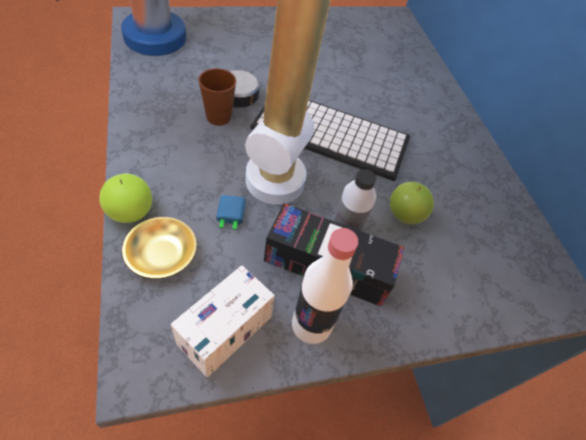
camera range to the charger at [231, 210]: 72.8 cm
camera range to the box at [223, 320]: 55.7 cm
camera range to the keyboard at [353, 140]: 86.6 cm
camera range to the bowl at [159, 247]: 69.0 cm
